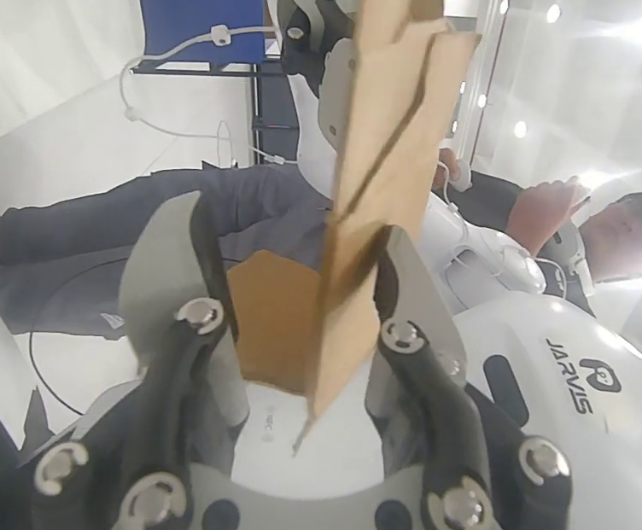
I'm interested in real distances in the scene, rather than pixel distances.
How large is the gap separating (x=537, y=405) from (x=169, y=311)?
340mm

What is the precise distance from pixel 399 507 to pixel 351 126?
0.269 ft

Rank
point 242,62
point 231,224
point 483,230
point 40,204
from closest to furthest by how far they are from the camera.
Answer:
point 483,230 → point 242,62 → point 231,224 → point 40,204

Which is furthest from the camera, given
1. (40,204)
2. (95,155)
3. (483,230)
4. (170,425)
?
(95,155)

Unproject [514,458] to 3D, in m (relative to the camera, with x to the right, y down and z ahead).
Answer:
(0.033, 0.033, 0.071)

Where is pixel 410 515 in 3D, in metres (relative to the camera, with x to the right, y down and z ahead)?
(0.013, 0.037, 0.062)

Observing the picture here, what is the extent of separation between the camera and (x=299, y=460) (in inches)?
15.51

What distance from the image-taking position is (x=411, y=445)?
76 mm

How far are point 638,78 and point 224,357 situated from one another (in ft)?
21.80

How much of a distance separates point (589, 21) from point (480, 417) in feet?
24.28

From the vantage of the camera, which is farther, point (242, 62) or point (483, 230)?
point (242, 62)

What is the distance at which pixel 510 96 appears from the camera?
6.99 m

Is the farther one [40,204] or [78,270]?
[40,204]

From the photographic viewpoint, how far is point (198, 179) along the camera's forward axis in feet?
2.81

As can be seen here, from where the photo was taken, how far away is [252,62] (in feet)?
2.35

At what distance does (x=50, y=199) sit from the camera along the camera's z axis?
4.469ft

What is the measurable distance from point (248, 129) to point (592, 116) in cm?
472.9

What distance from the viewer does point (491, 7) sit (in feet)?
23.83

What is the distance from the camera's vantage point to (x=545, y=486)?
0.07 metres

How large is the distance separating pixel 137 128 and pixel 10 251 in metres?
1.30

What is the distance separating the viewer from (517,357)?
1.238 feet

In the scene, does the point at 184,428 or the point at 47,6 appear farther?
the point at 47,6

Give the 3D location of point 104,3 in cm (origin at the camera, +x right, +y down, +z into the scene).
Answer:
(-28.1, -33.7, 49.1)
